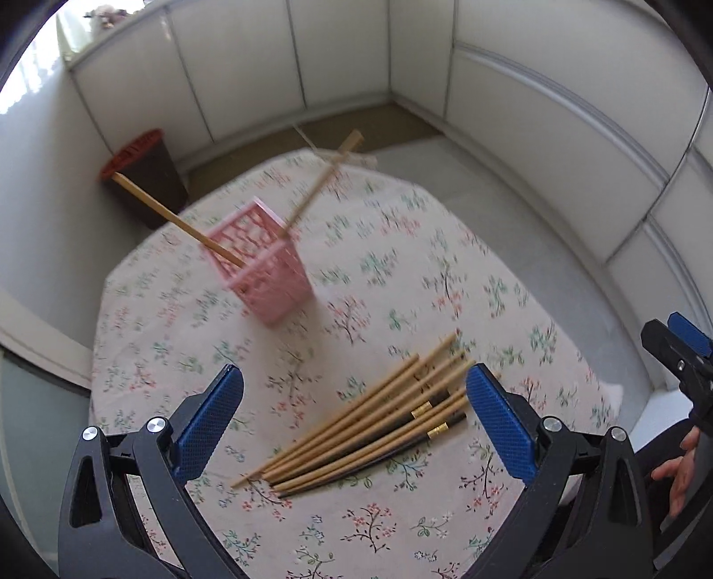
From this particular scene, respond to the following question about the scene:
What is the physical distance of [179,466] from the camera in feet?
0.175

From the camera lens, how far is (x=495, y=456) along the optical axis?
0.209 metres

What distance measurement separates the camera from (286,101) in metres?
0.890

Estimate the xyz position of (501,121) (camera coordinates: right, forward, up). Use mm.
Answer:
(432, 616, 502)

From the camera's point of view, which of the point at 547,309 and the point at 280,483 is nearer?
the point at 280,483

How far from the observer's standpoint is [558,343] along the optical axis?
0.257 meters

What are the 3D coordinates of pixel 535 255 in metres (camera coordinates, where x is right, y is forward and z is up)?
(0.490, 0.631, 0.096)

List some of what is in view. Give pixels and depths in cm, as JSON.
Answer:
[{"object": "floral tablecloth", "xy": [401, 267], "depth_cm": 32.2}, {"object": "pink slotted holder", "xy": [263, 263], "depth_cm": 22.0}]

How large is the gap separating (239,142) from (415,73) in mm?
770

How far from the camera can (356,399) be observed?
0.816 ft

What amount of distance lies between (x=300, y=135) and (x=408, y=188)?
0.811 meters

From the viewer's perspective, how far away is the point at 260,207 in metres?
0.251

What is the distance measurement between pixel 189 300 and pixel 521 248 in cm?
75.8

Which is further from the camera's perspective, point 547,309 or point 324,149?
point 324,149

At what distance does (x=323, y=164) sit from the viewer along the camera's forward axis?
16.23 inches

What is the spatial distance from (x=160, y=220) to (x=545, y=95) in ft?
4.052

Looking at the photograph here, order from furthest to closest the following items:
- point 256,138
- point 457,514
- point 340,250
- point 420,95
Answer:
1. point 256,138
2. point 420,95
3. point 340,250
4. point 457,514

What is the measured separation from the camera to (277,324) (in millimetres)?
295
